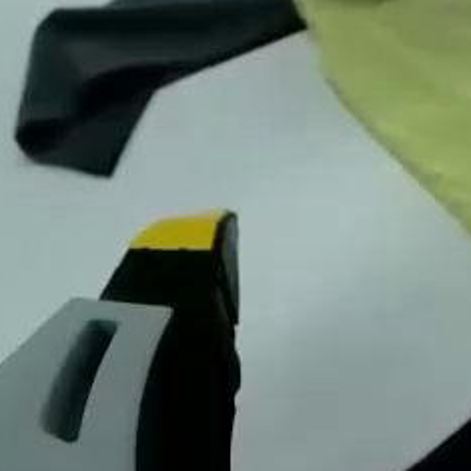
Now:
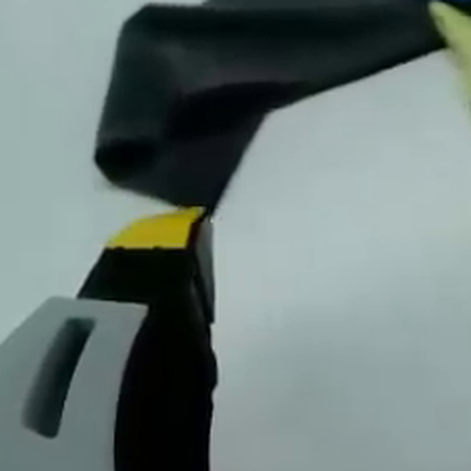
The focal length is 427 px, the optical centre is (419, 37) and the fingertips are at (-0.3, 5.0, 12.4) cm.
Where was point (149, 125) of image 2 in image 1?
[60, 108]
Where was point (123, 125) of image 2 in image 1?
[39, 110]
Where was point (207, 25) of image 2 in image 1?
[107, 22]
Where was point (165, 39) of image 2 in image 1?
[72, 36]
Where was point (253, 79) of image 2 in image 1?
[145, 63]
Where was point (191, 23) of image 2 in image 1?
[94, 21]
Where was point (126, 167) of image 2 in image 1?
[42, 145]
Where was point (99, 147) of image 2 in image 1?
[18, 130]
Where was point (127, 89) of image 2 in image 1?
[41, 79]
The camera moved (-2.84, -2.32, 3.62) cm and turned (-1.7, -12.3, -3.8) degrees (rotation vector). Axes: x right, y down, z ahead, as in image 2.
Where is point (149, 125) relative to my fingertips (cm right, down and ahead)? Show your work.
In image 1: (60, 108)
Lens distortion: significant, but it mostly cancels in the depth
Without the rotation = (60, 108) rotated by (1.7, 12.3, 3.8) degrees = (192, 68)
Disparity in y = 68 - 125 = -57 px
Pixels from centre = 68 - 37 = 31 px
Depth = (focal length × move down - pixels from centre × move ahead) / disparity = (427 × (-2.32) - 31 × 3.62) / (-57) = (-990.64 - 112.22) / (-57) = -1102.86 / (-57) = 19.3 cm
Right of the camera ≈ -14.5 cm
Down from the camera ≈ 4.7 cm
Offset = (right, down, depth) - fingertips = (-14.5, 4.7, 19.3) - (-0.3, 5.0, 12.4) = (-14.2, -0.3, 6.9) cm
Between the fingers? no
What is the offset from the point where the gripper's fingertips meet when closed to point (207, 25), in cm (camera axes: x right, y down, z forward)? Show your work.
In image 1: (107, 22)
Lens distortion: too large to triangulate
Estimated depth ≈ 24.6 cm
Right of the camera ≈ -13.4 cm
Down from the camera ≈ -0.8 cm
Offset = (right, down, depth) - fingertips = (-13.4, -0.8, 24.6) - (-0.3, 5.0, 12.4) = (-13.1, -5.8, 12.2) cm
Between the fingers? no
